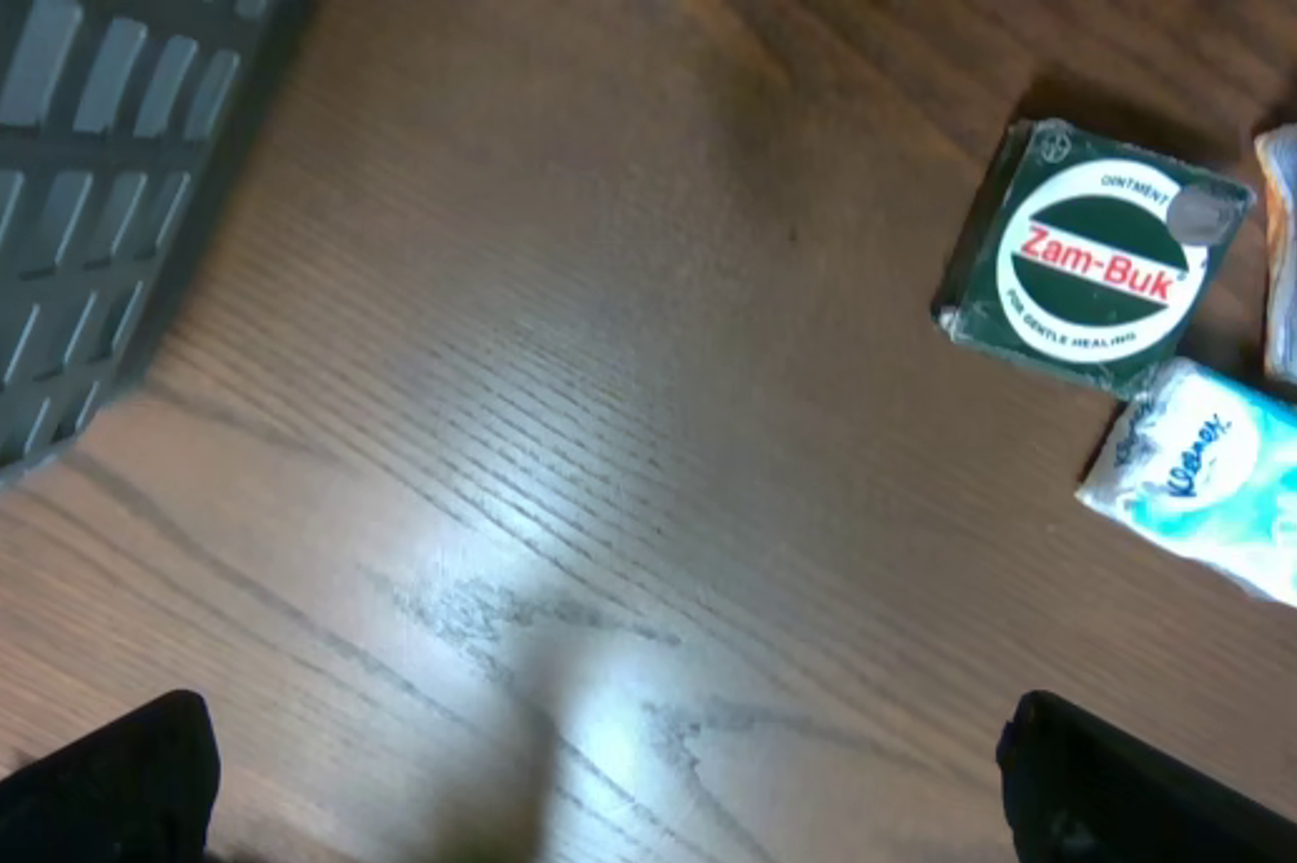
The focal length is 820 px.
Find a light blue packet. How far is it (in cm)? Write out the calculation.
Pixel: (1243, 480)
Opposite edges: (1211, 565), (1288, 407)
Apparent size = sqrt((1288 - 1211)**2 + (565 - 407)**2) = 176 px
True size ~ 4.9 cm
Depth = focal length * true size / apparent size = 820 * 4.9 / 176 = 22.8 cm
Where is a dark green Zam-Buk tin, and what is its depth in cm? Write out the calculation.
Pixel: (1105, 224)
Opposite edges: (969, 217), (1198, 298)
Apparent size = sqrt((1198 - 969)**2 + (298 - 217)**2) = 243 px
True size ~ 6.6 cm
Depth = focal length * true size / apparent size = 820 * 6.6 / 243 = 22.3 cm
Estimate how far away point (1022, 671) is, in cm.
28.8
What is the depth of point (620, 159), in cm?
26.2
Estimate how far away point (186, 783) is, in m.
0.092
